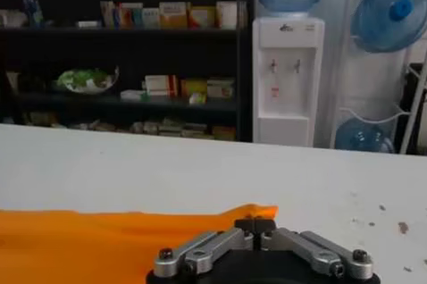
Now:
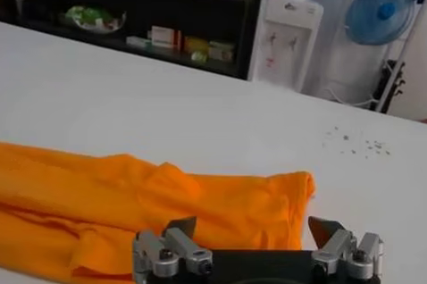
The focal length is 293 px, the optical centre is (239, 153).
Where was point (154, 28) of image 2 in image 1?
[147, 77]
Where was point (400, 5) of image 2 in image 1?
[416, 0]
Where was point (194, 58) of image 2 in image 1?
[192, 101]
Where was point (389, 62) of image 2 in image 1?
[412, 66]
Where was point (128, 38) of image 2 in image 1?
[122, 93]
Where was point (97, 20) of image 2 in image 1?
[88, 81]
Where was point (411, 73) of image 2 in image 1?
out of view
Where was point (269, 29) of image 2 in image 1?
[267, 57]
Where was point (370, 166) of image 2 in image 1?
out of view
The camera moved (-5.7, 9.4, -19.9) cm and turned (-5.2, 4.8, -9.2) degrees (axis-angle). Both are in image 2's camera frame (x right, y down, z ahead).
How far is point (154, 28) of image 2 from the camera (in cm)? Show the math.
In image 1: (147, 77)
Lens distortion: small
With the camera's turn undone = (147, 77) rotated by (5.2, -4.8, 9.2) degrees = (133, 28)
Shift in x = 133 - 154 = -21 px
Pixels from centre = 133 - 239 = -106 px
Depth = (focal length · move right - pixels from centre · move ahead) / shift = (293 · (-5.7) - (-106) · (-19.9)) / (-21) = (-1670.1 - 2109.4) / (-21) = -3779.5 / (-21) = 180.0 cm
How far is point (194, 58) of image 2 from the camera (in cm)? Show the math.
In image 1: (192, 101)
Lens distortion: small
With the camera's turn undone = (192, 101) rotated by (5.2, -4.8, 9.2) degrees = (177, 63)
Shift in x = 177 - 194 = -17 px
Pixels from centre = 177 - 239 = -62 px
Depth = (focal length · move right - pixels from centre · move ahead) / shift = (293 · (-5.7) - (-62) · (-19.9)) / (-17) = (-1670.1 - 1233.8) / (-17) = -2903.9 / (-17) = 170.8 cm
